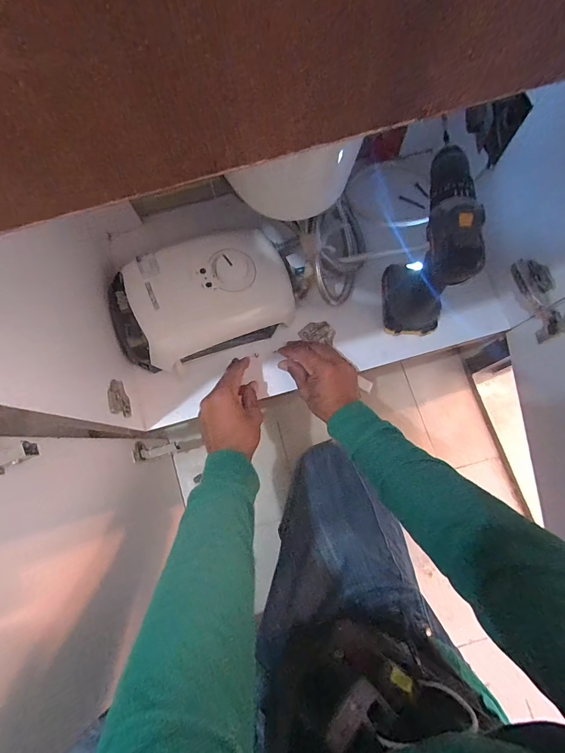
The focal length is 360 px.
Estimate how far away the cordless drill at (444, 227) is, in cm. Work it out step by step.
Endpoints: (465, 152), (393, 335)
Actual size ≈ 27.2 cm
Apparent size = √((465 − 393)² + (335 − 152)²) = 197 px
Depth = focal length × actual size ÷ apparent size = 360 × 27.2 ÷ 197 = 49.7 cm
